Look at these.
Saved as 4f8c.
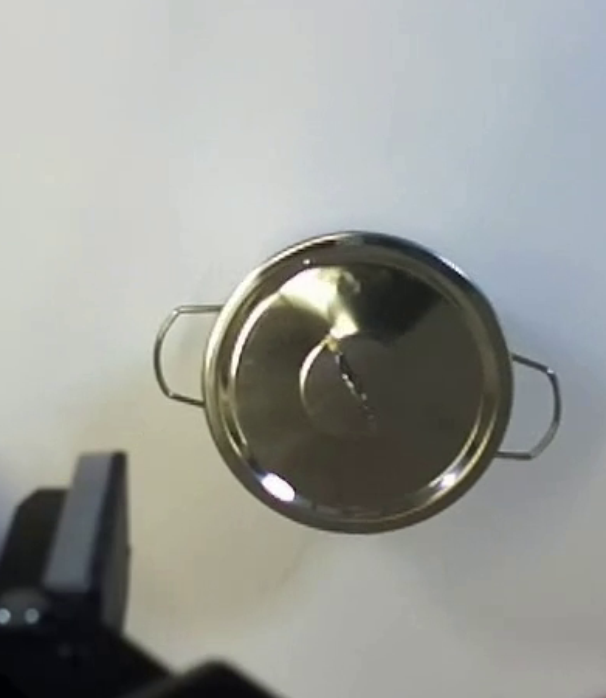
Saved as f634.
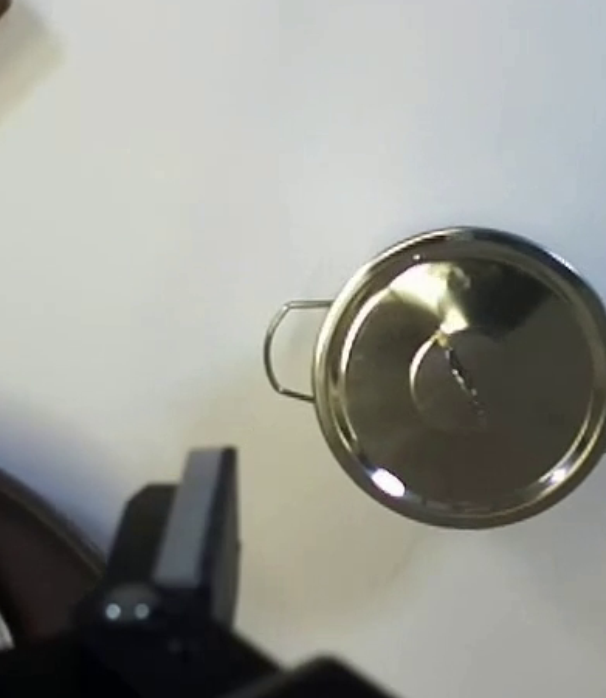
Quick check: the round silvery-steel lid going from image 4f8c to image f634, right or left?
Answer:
Right
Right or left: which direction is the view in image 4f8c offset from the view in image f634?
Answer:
Right
